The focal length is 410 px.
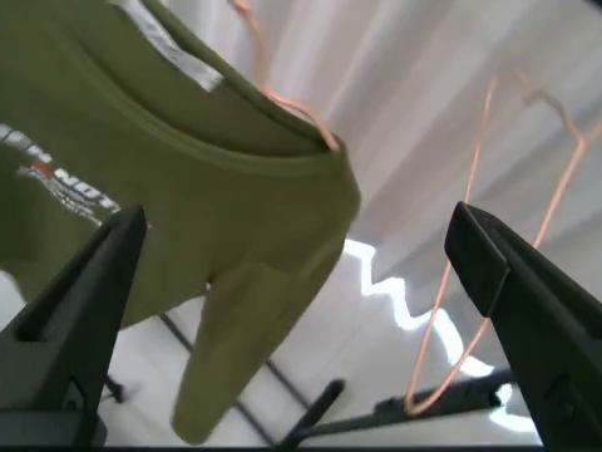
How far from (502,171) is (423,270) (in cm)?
42.0

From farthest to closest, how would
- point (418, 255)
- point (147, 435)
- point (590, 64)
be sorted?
point (418, 255), point (147, 435), point (590, 64)

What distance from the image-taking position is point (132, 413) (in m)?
1.00

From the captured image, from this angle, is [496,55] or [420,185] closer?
[496,55]

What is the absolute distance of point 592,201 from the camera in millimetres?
900

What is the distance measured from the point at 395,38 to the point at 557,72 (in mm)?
352

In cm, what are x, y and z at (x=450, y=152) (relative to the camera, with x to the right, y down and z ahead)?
(37.7, -18.7, 106.2)

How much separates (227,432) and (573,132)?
1.06m

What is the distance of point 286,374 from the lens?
46.21 inches

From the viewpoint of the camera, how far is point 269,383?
114.8cm

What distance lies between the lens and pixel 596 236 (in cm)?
93.8

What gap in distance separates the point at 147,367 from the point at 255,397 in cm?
30.7

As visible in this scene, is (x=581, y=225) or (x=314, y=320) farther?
(x=314, y=320)

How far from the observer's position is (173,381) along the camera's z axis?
1077 mm

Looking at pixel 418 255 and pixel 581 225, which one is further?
pixel 418 255

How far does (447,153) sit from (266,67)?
2.036 ft

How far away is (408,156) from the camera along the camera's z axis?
44.96 inches

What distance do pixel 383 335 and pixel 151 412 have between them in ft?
2.42

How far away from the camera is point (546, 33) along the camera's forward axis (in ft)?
2.62

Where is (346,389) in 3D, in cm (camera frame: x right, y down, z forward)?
(13.2, 48.2, 121.3)

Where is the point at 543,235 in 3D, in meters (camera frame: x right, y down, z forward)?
(0.575, 0.022, 1.013)

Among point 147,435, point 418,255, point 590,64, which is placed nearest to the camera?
point 590,64

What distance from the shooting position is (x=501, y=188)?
3.328ft
